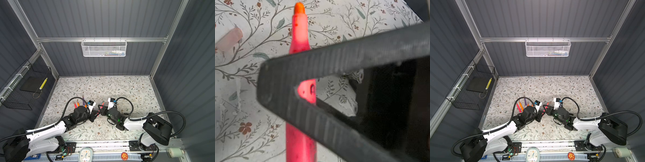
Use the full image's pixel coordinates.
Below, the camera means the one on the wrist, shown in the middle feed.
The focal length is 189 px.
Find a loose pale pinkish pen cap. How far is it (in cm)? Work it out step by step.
Position in the image: (229, 39)
Edge pixels: (218, 50), (241, 30)
Size in pixels = sqrt((241 - 218)^2 + (50 - 30)^2) = 30 px
True size ≈ 3.9 cm
Distance = focal length * true size / size in pixels = 189 * 3.9 / 30 = 24.6 cm
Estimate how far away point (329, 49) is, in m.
0.062
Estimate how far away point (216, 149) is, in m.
0.192
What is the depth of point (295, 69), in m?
0.065
